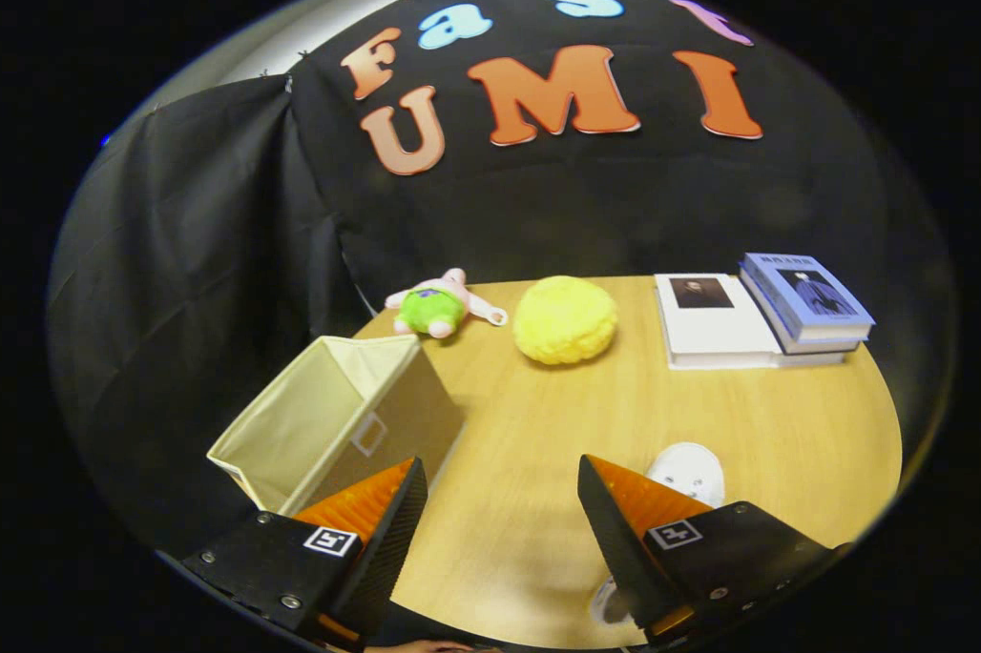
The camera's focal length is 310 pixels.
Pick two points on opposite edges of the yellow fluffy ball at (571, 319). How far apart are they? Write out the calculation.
True size ≈ 15.1 cm
Edges: (512, 319), (617, 319)
Apparent size = 617 - 512 = 105 px
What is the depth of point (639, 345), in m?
0.45
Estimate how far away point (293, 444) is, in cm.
32.9
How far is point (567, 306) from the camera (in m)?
0.41
